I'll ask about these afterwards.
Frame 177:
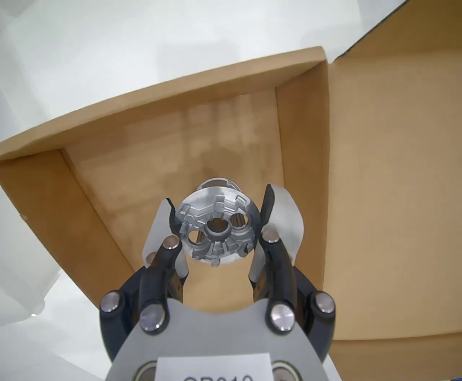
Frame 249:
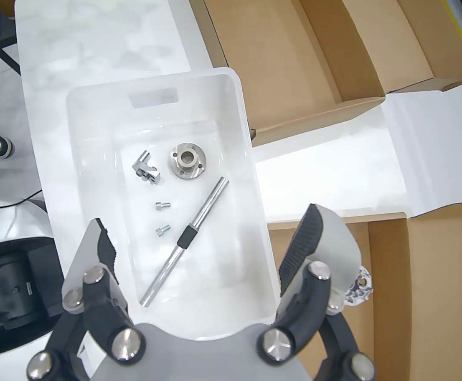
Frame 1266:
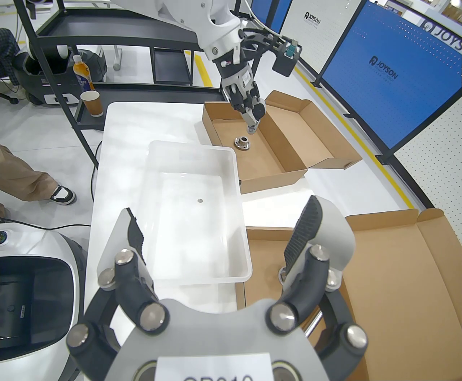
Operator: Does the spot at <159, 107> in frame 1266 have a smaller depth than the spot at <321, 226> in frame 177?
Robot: no
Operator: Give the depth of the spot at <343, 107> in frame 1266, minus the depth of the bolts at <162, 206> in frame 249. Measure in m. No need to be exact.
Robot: 1.78 metres
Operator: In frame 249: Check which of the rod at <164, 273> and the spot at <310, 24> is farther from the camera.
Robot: the spot at <310, 24>
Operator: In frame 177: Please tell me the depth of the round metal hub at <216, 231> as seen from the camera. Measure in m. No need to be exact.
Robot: 0.11 metres
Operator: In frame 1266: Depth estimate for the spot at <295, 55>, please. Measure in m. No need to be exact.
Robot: 0.29 metres
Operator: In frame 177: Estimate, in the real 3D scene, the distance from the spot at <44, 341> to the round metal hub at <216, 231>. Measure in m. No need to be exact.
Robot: 0.40 metres
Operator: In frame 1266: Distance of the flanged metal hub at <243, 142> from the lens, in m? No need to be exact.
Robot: 0.55 metres
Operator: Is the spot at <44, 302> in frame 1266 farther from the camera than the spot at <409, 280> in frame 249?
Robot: yes
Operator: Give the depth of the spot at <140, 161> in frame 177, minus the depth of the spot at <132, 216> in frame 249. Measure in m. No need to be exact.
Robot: -0.12 metres
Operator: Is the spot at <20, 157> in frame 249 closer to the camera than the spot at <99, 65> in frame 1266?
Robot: yes
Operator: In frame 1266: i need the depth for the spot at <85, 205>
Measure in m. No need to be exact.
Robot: 1.04 metres
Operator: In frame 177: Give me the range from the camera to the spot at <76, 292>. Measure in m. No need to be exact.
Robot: 0.23 metres
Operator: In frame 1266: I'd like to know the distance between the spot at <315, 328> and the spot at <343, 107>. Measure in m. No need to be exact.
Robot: 2.54 metres
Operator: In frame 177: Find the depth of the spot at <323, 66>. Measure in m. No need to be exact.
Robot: 0.08 metres
